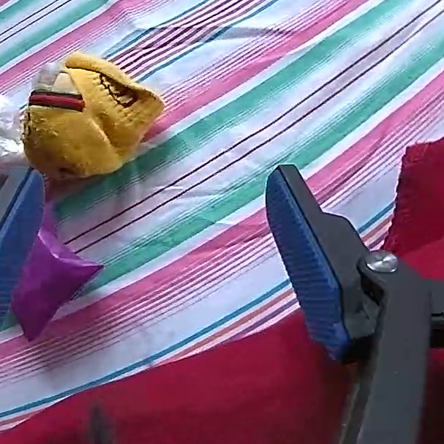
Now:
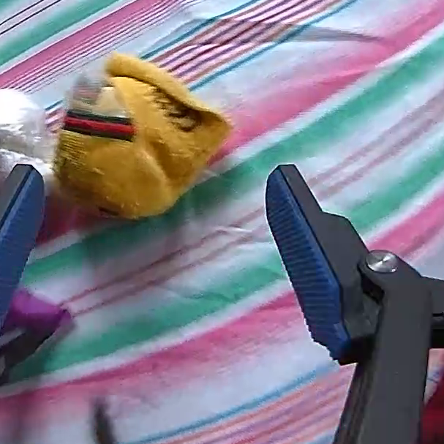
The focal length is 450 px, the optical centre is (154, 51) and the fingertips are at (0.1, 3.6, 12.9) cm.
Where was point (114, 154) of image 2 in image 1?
[68, 121]
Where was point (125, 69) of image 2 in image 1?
[78, 62]
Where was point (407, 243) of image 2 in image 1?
[320, 193]
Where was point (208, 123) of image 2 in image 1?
[143, 100]
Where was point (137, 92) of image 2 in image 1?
[86, 77]
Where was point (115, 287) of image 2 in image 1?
[76, 241]
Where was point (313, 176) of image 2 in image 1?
[234, 142]
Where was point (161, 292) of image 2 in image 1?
[113, 243]
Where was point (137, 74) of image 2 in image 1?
[86, 66]
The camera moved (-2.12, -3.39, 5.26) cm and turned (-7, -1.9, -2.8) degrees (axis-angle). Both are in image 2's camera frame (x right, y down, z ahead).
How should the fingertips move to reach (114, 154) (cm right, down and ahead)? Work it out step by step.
Same point in image 1: (68, 121)
Lens distortion: small
With the camera's turn undone = (68, 121) rotated by (7, 1.9, 2.8) degrees = (82, 61)
Parallax in y = 61 - 154 = -93 px
Pixels from centre = 61 - 51 = 10 px
Depth = (focal length * move down - pixels from centre * move ahead) / parallax = (450 * (-3.39) - 10 * 5.26) / (-93) = (-1525.5 - 52.6) / (-93) = -1578.1 / (-93) = 17.0 cm
Right of the camera = (x - centre x) * depth / focal length = (114 - 154) * 17.0 / 450 = -1.5 cm
Down from the camera = (y - centre y) * depth / focal length = (154 - 51) * 17.0 / 450 = 3.9 cm
From the fingertips = (right, down, depth) - fingertips = (-1.5, 3.9, 17.0) - (0.1, 3.6, 12.9) = (-1.6, 0.3, 4.1) cm
Between the fingers? no
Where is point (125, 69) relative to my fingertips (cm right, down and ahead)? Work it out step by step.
Same point in image 1: (78, 62)
Lens distortion: small
With the camera's turn undone = (78, 62) rotated by (7, 1.9, 2.8) degrees = (94, 4)
Parallax in y = 4 - 69 = -65 px
Pixels from centre = 4 - 51 = -47 px
Depth = (focal length * move down - pixels from centre * move ahead) / parallax = (450 * (-3.39) - (-47) * 5.26) / (-65) = (-1525.5 - (-247.22)) / (-65) = -1278.28 / (-65) = 19.7 cm
Right of the camera = (x - centre x) * depth / focal length = (125 - 154) * 19.7 / 450 = -1.3 cm
Down from the camera = (y - centre y) * depth / focal length = (69 - 51) * 19.7 / 450 = 0.8 cm
From the fingertips = (right, down, depth) - fingertips = (-1.3, 0.8, 19.7) - (0.1, 3.6, 12.9) = (-1.4, -2.8, 6.8) cm
Between the fingers? no
